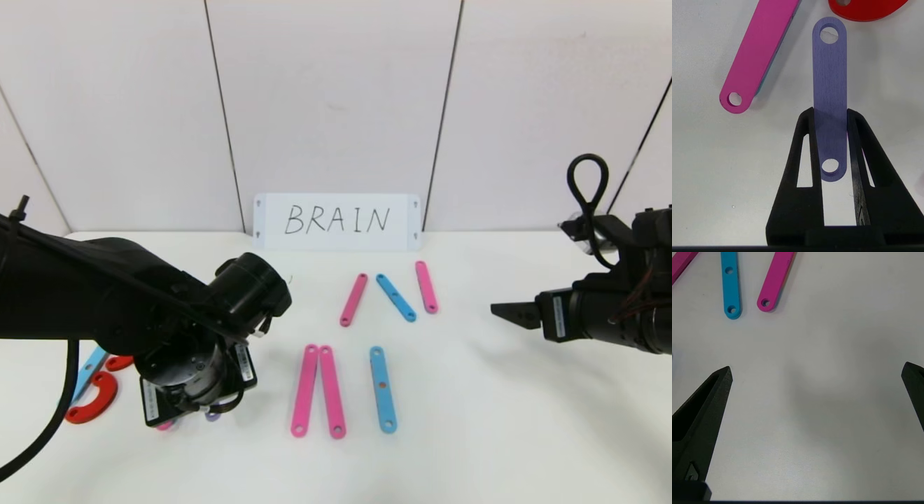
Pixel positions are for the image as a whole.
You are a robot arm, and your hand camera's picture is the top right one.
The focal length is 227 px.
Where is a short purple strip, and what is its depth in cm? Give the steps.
Pixel: (830, 80)
Edges: (829, 17), (830, 181)
Span in the image = sqrt((830 - 829)^2 + (181 - 17)^2) = 164 px
Real span: about 9.1 cm
Depth = focal length * real span / span in the image = 227 * 9.1 / 164 = 12.6 cm
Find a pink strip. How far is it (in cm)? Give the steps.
Pixel: (756, 56)
Edges: (740, 44), (773, 59)
Span in the image = sqrt((773 - 740)^2 + (59 - 44)^2) = 36 px
Real span: about 2.1 cm
Depth = focal length * real span / span in the image = 227 * 2.1 / 36 = 13.2 cm
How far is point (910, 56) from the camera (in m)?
0.151
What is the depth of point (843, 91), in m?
0.122
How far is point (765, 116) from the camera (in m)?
0.163
